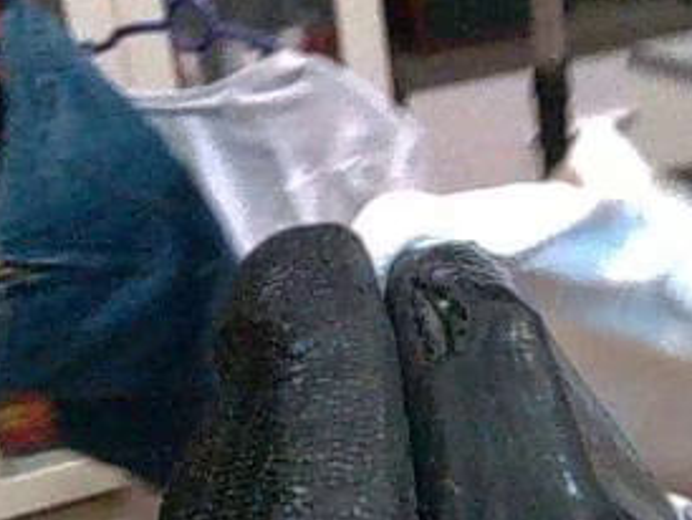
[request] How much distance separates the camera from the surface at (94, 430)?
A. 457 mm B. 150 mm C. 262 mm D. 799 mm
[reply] D
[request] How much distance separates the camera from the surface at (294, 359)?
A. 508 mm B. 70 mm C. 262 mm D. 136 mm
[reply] B
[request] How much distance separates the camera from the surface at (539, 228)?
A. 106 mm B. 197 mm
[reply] A
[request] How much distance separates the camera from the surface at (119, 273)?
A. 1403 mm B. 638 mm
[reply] B
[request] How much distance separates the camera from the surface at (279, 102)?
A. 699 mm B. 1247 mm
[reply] A
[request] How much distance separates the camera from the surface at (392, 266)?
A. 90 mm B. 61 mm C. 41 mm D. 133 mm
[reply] A
